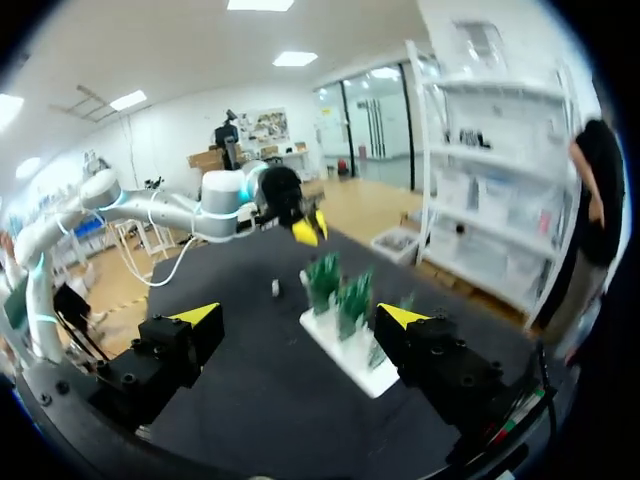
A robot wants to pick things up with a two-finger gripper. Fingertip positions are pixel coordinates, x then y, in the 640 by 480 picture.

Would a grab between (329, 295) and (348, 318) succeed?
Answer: Yes

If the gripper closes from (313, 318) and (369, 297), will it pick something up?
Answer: No

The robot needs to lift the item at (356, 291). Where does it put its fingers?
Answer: [[330, 311], [376, 286]]

